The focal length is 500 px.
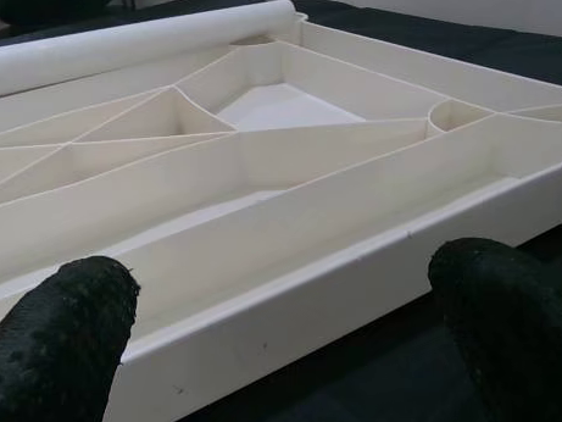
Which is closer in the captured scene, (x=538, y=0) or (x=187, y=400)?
(x=187, y=400)

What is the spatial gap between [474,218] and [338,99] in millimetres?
206

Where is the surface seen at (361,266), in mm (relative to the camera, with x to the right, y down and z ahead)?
(25, 18, 156)

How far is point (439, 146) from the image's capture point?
223 millimetres

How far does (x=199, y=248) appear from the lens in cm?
17.2

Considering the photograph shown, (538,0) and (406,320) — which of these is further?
(538,0)

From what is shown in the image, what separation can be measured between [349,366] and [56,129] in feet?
0.819

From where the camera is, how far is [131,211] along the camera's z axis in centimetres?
23.0

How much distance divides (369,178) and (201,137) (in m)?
0.089

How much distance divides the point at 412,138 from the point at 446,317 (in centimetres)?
16.9

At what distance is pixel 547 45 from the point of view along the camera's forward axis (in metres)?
0.490

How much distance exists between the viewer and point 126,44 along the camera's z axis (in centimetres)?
34.8

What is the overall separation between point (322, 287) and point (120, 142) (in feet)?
0.541

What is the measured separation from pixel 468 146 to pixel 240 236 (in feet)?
0.399

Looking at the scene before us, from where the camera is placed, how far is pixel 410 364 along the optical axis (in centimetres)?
16.5

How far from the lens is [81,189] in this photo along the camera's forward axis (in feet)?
0.705

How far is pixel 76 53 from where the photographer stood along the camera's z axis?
0.337m

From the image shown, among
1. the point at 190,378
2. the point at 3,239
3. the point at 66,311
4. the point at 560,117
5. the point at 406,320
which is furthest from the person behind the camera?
the point at 560,117

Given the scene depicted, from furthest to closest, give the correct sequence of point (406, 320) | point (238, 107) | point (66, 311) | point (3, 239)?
point (238, 107) → point (3, 239) → point (406, 320) → point (66, 311)

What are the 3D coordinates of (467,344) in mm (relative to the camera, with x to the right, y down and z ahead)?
(33, 24, 88)

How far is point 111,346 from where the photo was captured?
0.277ft

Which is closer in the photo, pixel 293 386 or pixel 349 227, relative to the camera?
pixel 293 386

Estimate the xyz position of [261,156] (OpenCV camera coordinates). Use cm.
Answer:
(-1.0, -2.8, 25.1)
